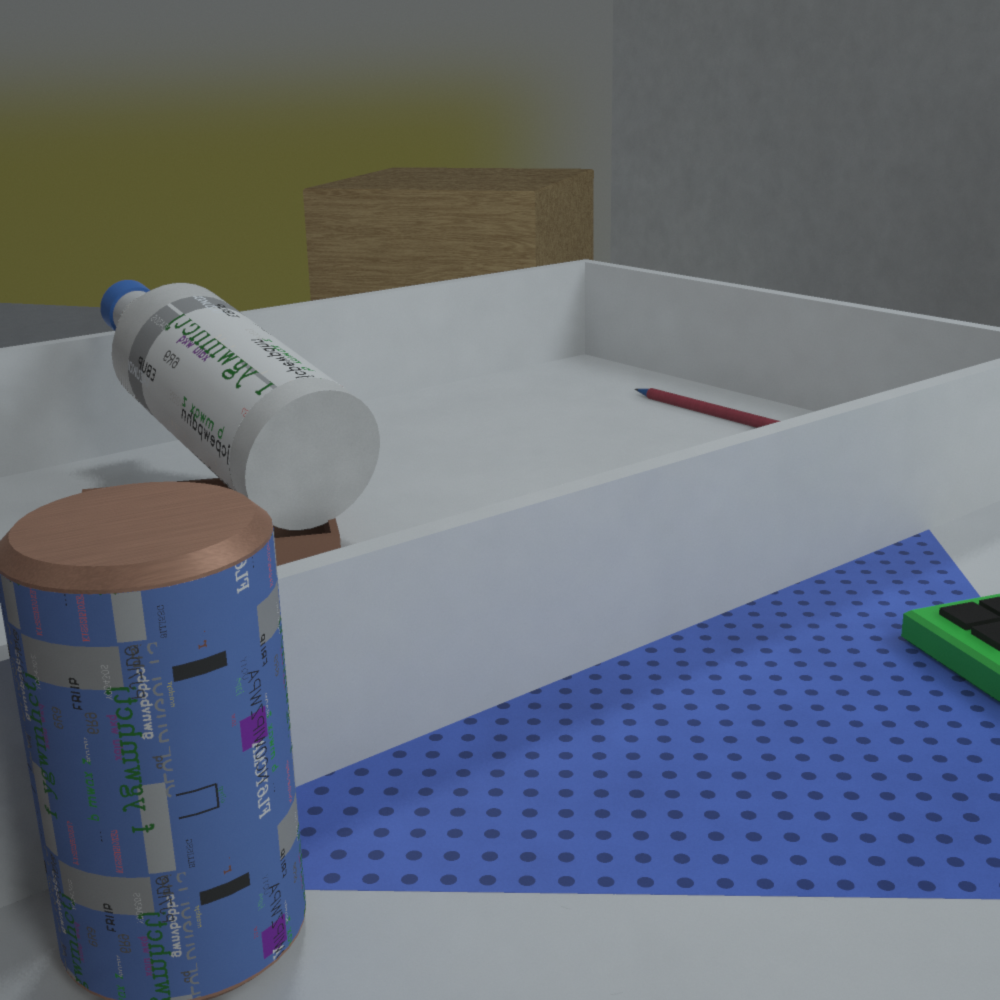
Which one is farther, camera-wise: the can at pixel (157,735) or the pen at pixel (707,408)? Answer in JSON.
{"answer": "pen"}

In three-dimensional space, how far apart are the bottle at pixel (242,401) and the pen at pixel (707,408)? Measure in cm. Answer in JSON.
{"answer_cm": 35.7}

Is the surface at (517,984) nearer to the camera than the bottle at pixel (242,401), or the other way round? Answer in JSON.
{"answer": "surface at (517,984)"}

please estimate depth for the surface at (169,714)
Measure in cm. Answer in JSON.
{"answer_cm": 28.8}

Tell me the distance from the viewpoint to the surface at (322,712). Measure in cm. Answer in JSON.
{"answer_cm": 41.2}

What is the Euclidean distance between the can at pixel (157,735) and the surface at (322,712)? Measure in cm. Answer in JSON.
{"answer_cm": 12.7}

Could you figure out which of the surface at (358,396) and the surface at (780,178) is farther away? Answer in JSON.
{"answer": "surface at (780,178)"}

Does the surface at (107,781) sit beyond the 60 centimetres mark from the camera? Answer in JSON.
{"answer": false}

